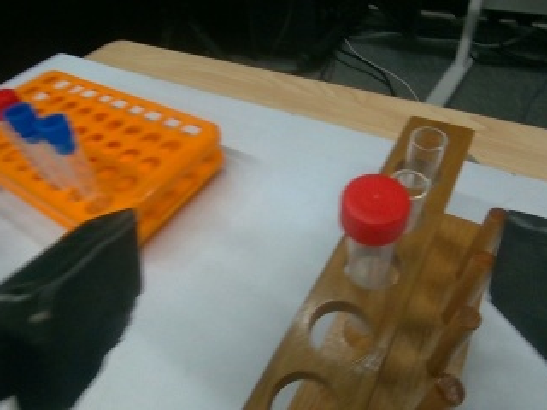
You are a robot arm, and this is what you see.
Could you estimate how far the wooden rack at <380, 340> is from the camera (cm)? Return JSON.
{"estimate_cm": 12.8}
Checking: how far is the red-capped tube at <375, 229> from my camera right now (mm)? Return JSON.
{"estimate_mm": 107}
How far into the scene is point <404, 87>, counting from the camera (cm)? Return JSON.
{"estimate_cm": 149.8}
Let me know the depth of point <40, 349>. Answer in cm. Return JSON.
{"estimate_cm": 5.6}
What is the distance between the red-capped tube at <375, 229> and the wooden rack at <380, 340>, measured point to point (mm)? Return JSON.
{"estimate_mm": 45}
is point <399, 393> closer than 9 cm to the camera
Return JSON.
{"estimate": false}
